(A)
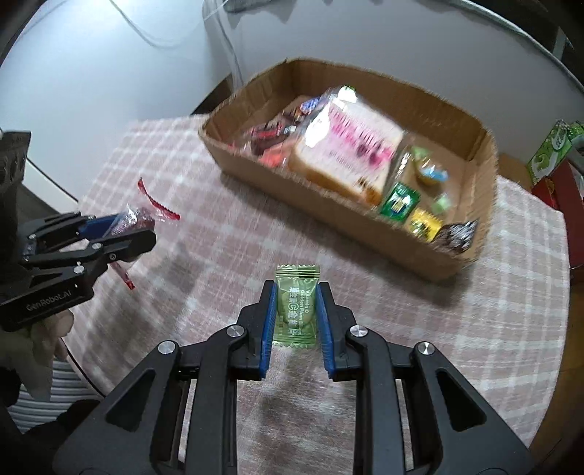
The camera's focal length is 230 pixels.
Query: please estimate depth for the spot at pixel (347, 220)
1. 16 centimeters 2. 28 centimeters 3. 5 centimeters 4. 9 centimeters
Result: 1. 16 centimeters
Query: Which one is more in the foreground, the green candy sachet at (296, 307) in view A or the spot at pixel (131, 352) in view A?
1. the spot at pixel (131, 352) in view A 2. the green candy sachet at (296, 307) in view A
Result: 2. the green candy sachet at (296, 307) in view A
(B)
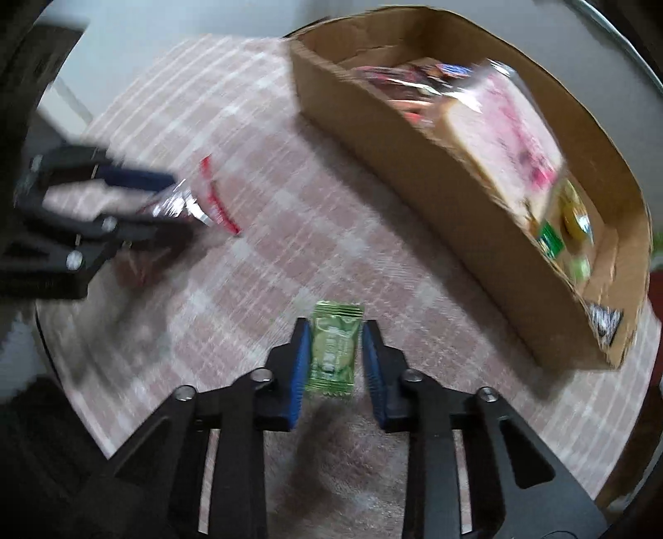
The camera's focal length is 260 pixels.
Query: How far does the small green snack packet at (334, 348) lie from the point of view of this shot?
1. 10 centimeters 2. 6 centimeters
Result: 1. 10 centimeters
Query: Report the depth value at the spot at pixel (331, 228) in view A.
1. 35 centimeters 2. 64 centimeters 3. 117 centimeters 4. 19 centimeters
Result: 4. 19 centimeters
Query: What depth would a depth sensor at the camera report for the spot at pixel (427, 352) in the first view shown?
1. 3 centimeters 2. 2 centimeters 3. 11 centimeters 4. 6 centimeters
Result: 4. 6 centimeters
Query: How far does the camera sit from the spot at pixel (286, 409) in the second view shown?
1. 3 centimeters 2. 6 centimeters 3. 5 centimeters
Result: 2. 6 centimeters
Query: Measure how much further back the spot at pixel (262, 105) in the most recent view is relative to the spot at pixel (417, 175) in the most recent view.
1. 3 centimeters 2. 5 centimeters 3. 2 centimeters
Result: 2. 5 centimeters
